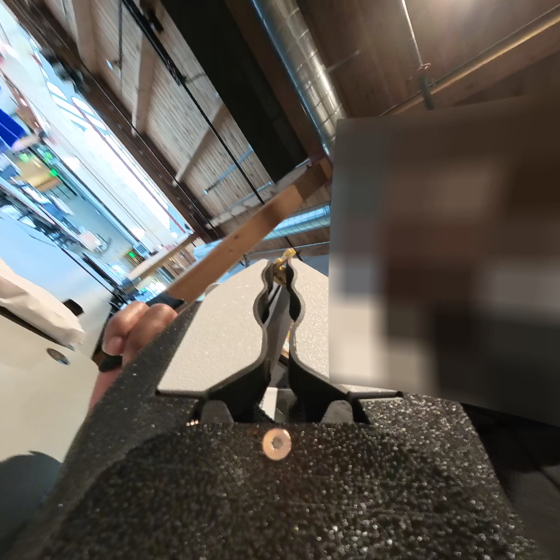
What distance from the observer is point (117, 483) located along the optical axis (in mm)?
43

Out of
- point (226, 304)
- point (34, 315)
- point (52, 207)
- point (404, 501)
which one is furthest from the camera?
point (52, 207)

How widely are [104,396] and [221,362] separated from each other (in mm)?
30

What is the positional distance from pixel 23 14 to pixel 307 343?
707.3cm

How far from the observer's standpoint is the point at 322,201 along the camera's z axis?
318.7cm

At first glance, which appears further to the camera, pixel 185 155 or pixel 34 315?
pixel 185 155

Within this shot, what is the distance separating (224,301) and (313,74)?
210.2 centimetres

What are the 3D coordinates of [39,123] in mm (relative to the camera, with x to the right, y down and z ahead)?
(-4576, -2989, 4560)

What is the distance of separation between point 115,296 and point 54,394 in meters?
3.860

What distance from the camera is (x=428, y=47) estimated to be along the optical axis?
171.2 centimetres

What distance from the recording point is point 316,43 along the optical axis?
2135 millimetres

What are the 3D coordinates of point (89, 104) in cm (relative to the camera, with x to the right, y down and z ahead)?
(-358.3, -331.3, 451.1)

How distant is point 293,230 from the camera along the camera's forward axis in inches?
114.12

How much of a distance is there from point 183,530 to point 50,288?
0.961m

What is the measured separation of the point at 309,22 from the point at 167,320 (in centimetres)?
296.1

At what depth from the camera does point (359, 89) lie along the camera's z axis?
216.9cm

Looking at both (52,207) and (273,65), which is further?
(52,207)

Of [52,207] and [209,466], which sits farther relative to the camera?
[52,207]

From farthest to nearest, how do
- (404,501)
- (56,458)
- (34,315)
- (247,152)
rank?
(247,152) → (34,315) → (56,458) → (404,501)

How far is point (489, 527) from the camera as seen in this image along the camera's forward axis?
0.129 feet

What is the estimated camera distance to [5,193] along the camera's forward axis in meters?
3.412

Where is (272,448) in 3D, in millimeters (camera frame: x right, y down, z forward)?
(-2, 36, 51)

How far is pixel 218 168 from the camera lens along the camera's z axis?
445.8 cm
